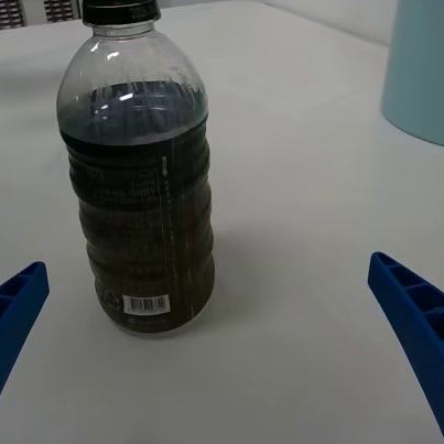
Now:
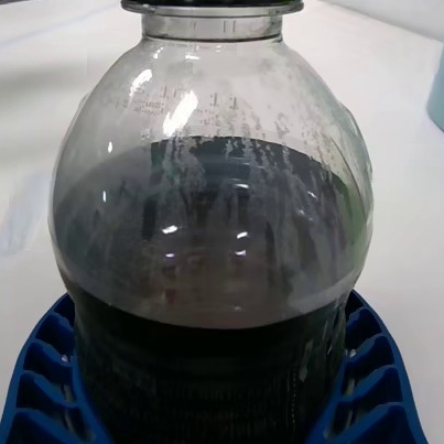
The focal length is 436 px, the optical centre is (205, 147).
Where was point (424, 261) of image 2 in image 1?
[337, 196]
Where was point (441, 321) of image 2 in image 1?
[335, 227]
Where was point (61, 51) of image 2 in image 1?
hidden
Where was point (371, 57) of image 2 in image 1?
[351, 69]
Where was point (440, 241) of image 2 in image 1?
[354, 187]
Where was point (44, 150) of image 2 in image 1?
hidden
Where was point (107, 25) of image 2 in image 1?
hidden
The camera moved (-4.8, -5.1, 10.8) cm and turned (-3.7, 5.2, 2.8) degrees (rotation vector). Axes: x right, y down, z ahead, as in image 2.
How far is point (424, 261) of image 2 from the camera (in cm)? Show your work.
Same point in image 1: (337, 196)
Lens distortion: small
With the camera's turn undone = (337, 196) rotated by (3.7, -5.2, -2.8) degrees = (296, 161)
Shift in x = 296 - 424 = -128 px
Pixels from centre = 296 - 205 = 91 px
Depth = (focal length * move right - pixels from centre * move ahead) / shift = (436 * (-4.8) - 91 * 10.8) / (-128) = (-2092.8 - 982.8) / (-128) = -3075.6 / (-128) = 24.0 cm
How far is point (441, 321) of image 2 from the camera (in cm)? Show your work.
Same point in image 1: (335, 227)
Lens distortion: small
With the camera's turn undone = (335, 227) rotated by (3.7, -5.2, -2.8) degrees = (295, 191)
Shift in x = 295 - 441 = -146 px
Pixels from centre = 295 - 205 = 90 px
Depth = (focal length * move right - pixels from centre * move ahead) / shift = (436 * (-4.8) - 90 * 10.8) / (-146) = (-2092.8 - 972) / (-146) = -3064.8 / (-146) = 21.0 cm
